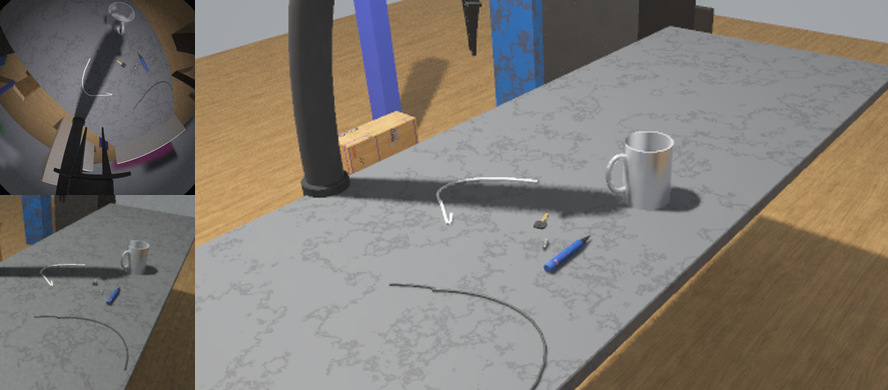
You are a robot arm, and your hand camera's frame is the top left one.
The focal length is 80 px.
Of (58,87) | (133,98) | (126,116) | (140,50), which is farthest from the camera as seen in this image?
(126,116)

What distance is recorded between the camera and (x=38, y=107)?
5.647 ft

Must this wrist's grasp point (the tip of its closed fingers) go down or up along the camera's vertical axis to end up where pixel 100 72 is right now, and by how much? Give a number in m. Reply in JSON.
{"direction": "up", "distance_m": 0.175}

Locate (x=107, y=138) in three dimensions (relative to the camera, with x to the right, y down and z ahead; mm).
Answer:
(85, 365, 650)

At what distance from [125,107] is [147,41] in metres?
0.386

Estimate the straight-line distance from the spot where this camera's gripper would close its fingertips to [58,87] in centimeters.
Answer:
35.1

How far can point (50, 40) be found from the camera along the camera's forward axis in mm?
278

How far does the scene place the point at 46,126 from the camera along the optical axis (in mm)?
2118

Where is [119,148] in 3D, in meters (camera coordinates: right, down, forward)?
(0.226, 0.531, 0.707)

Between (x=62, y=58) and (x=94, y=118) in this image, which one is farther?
(x=94, y=118)

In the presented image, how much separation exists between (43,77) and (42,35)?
23.6 centimetres

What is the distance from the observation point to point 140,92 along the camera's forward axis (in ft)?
1.353

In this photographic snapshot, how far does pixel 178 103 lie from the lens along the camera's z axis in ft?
5.236

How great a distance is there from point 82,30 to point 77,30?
0.078 feet

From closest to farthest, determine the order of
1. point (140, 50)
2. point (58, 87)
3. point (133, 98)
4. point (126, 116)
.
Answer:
1. point (140, 50)
2. point (58, 87)
3. point (133, 98)
4. point (126, 116)

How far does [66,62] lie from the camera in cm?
34.0

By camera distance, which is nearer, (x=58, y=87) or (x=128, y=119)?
(x=58, y=87)

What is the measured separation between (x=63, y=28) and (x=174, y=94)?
8.230 ft

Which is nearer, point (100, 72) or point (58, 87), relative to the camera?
point (100, 72)

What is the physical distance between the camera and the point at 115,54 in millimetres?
321

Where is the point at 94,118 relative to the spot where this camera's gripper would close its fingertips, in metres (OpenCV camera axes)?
(-0.011, 0.082, 0.372)

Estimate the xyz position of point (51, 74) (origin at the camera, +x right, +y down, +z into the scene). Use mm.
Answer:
(-246, -121, 369)

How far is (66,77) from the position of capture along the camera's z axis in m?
0.380

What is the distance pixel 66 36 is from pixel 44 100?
1.750 metres

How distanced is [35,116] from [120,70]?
2636 mm

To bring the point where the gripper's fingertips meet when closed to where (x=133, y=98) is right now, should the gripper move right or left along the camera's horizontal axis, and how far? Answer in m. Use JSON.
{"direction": "right", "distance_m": 0.216}

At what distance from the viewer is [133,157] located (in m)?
0.540
